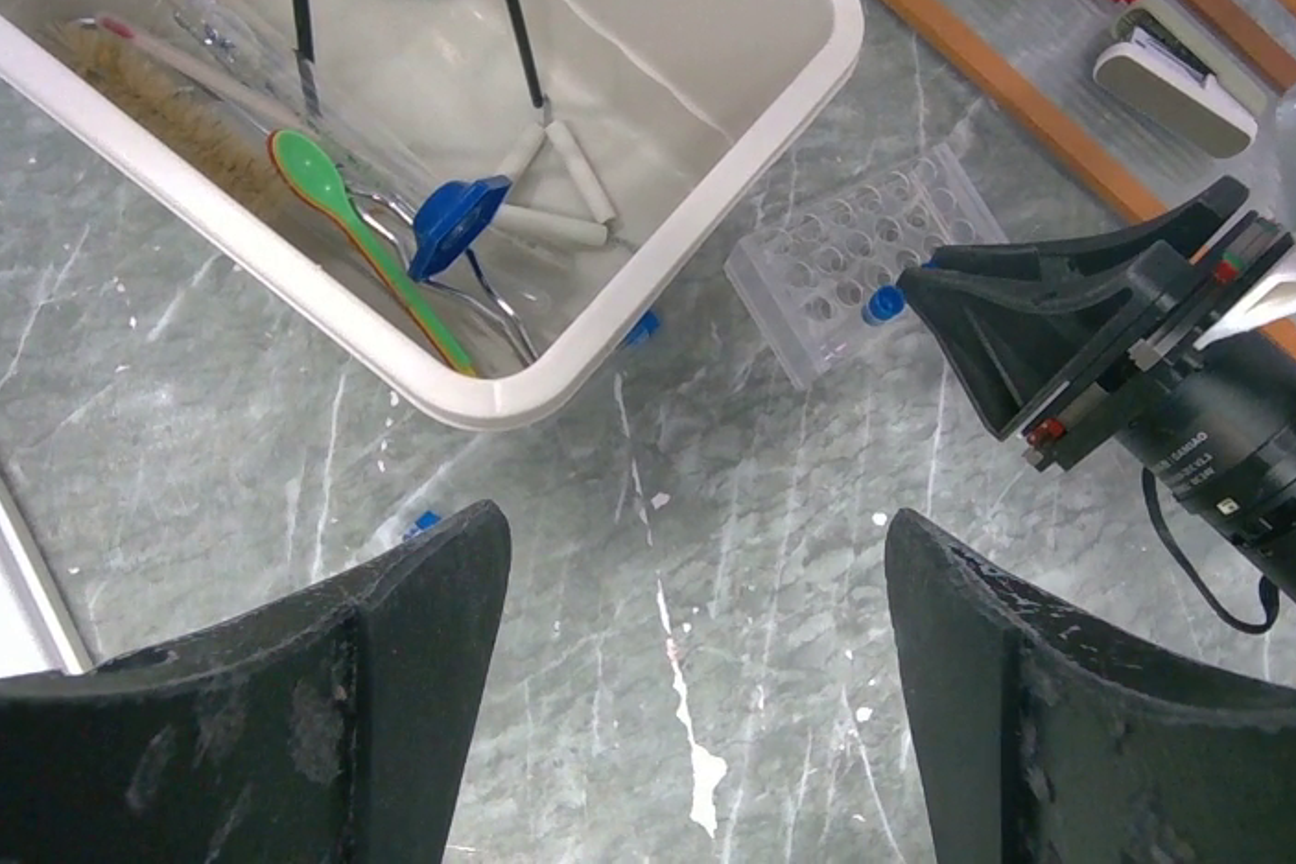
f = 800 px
(1) Need the blue cap at <456, 214>'s length.
1: 5 cm
2: 10 cm
Solution: 1
(2) The blue cap at <456, 214> is how far from the tub at <694, 67>?
1: 6 cm
2: 9 cm
3: 13 cm
4: 20 cm
Solution: 3
